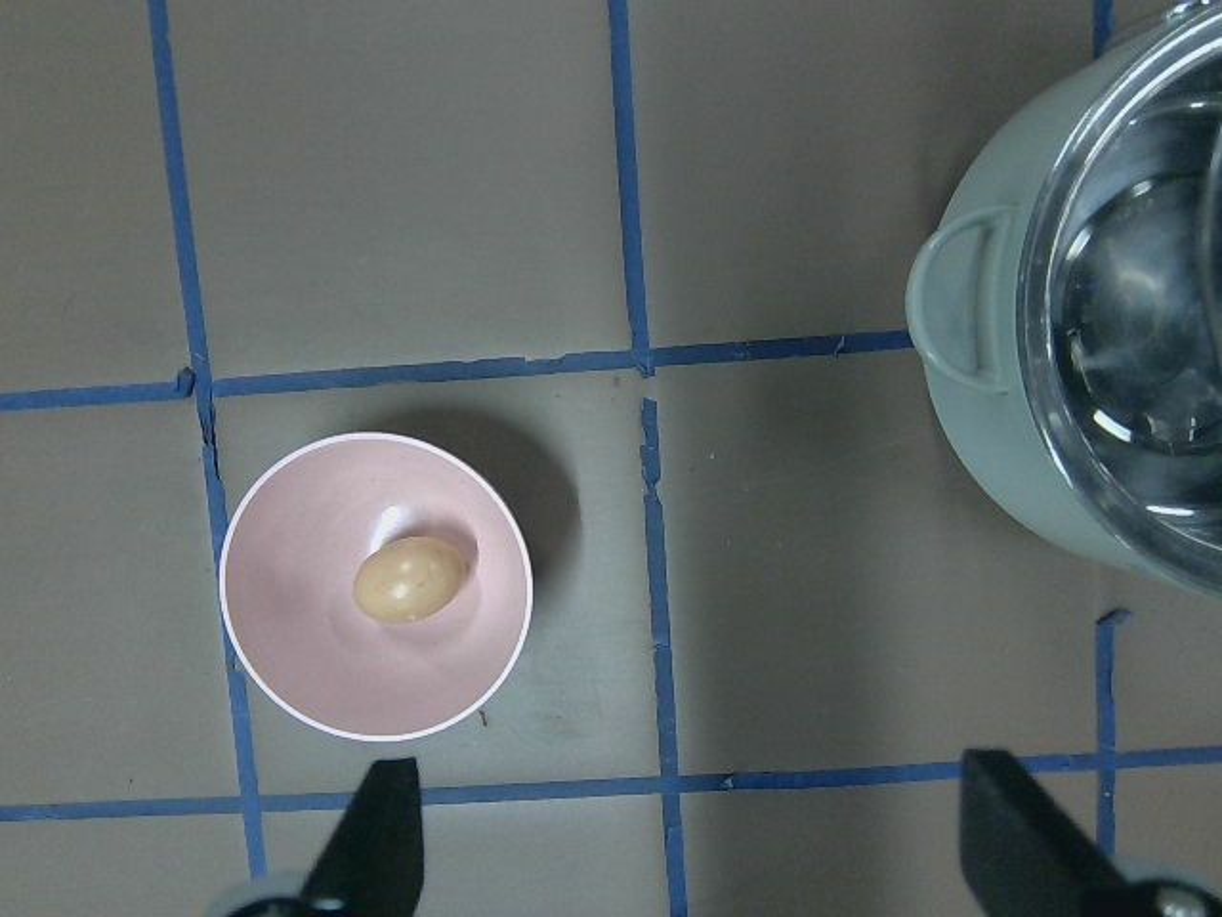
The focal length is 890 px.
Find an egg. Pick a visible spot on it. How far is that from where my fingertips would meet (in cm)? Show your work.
Where the fingertips would meet: at (684, 779), depth ≈ 16.0 cm
Egg: at (409, 577), depth ≈ 44.7 cm
Forward = object depth - fingertip depth = 44.7 - 16.0 = 28.7 cm
Right of the fingertips ≈ -11.7 cm
Down from the fingertips ≈ 0.1 cm
Total distance = √(forward² + right² + down²) = √(28.7² + (-11.7)² + 0.1²) = 31.0 cm
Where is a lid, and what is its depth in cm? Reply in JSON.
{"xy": [1121, 258], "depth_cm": 40.8}
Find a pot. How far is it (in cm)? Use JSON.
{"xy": [1072, 428], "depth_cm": 33.6}
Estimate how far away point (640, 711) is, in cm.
49.2
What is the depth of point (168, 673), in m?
0.500
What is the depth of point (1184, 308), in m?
0.412
